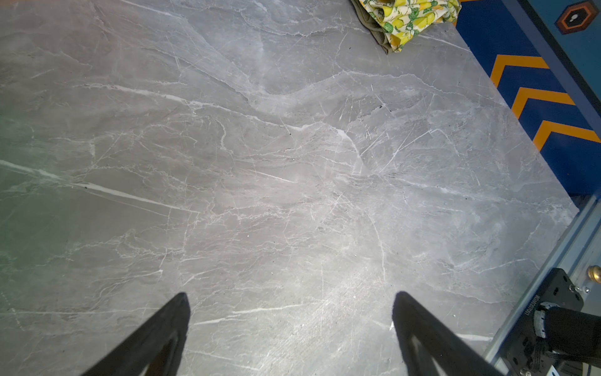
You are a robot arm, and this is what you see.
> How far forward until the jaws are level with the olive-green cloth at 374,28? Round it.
Roughly 38 cm.
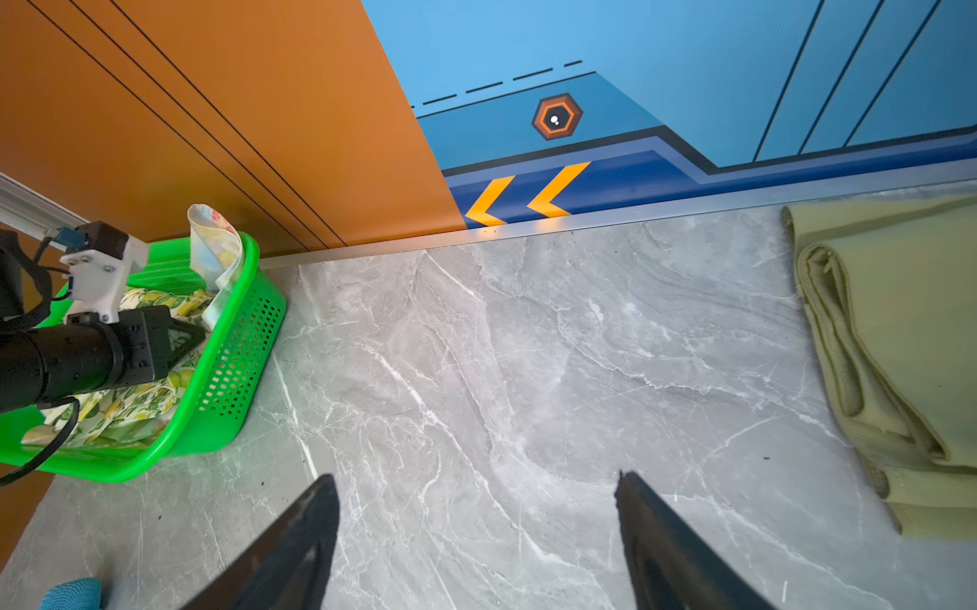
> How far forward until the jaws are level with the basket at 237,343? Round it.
Roughly 26 cm.
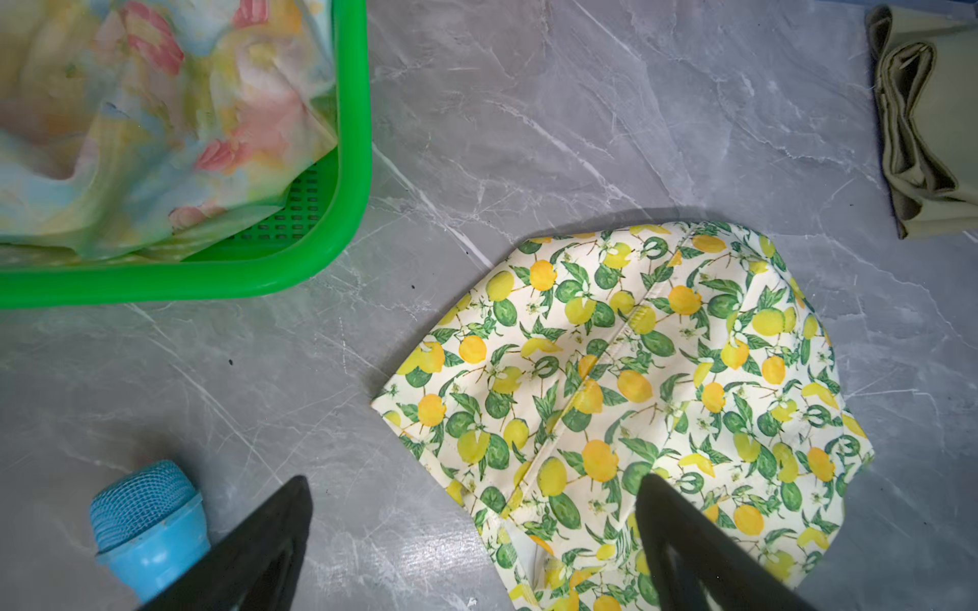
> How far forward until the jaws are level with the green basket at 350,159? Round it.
Roughly 13 cm.
